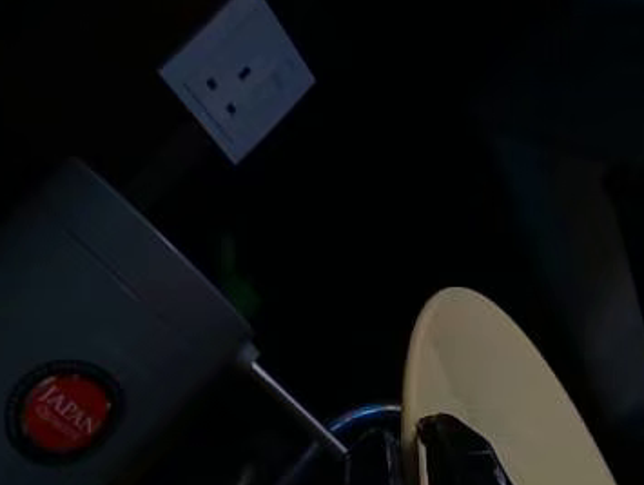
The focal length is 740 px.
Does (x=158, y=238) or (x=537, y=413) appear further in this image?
(x=158, y=238)

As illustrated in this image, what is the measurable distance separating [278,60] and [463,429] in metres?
0.435

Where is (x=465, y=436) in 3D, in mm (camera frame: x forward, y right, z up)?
(96, 19, -26)

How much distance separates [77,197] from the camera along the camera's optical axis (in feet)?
1.034

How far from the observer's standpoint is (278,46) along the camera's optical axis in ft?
1.646

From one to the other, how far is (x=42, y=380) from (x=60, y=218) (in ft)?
0.221

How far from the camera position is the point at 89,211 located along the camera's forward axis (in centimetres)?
31.3

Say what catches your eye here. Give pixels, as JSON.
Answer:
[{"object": "cream plate", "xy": [534, 484]}]

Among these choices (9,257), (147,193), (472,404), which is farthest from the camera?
(147,193)

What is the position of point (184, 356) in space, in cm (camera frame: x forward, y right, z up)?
(33.7, -6.3, -5.3)

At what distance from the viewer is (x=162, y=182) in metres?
0.480

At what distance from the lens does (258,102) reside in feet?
1.659

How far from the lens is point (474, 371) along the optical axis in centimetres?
19.6

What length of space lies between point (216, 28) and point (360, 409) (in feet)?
0.950

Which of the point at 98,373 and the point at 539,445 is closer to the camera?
the point at 539,445

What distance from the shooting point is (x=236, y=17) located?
1.567 feet

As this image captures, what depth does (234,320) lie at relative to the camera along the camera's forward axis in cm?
35.3

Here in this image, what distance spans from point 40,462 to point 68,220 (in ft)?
0.337
